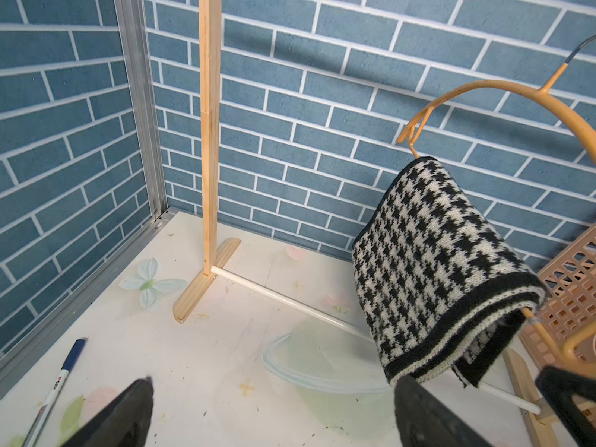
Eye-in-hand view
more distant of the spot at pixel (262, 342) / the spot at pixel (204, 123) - The spot at pixel (262, 342).
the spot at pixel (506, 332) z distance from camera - 0.25 m.
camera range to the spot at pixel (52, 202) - 0.37 m.
